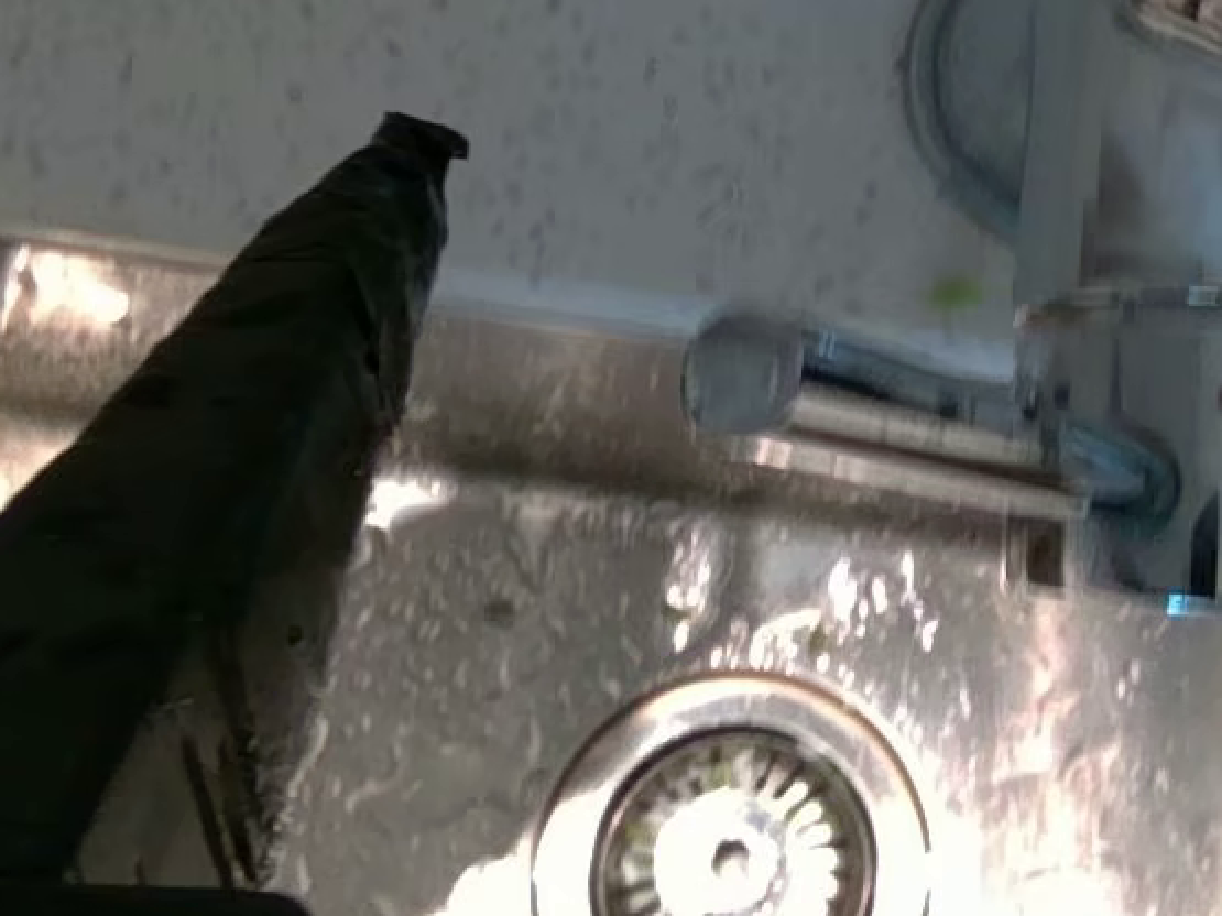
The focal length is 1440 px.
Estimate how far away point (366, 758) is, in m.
0.39
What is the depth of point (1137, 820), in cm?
40.9
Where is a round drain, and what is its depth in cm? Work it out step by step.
Location: (732, 855)
Endpoints: (536, 852), (928, 858)
Apparent size = √((928 - 536)² + (858 - 852)²) = 392 px
Real size ≈ 10.8 cm
Depth = focal length · real size / apparent size = 1440 · 10.8 / 392 = 39.7 cm
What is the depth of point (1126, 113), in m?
0.15
